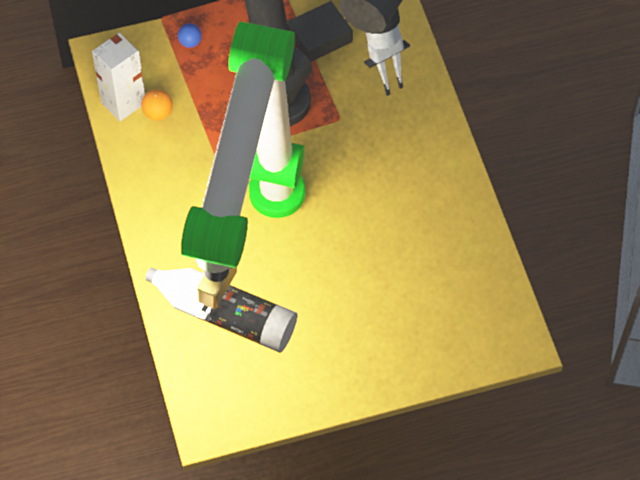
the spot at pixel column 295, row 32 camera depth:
4.25 m.
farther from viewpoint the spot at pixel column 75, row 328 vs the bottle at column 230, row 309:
The spot at pixel column 75, row 328.
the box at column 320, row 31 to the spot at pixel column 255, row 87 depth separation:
0.84 m.
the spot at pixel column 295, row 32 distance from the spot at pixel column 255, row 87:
0.86 m.
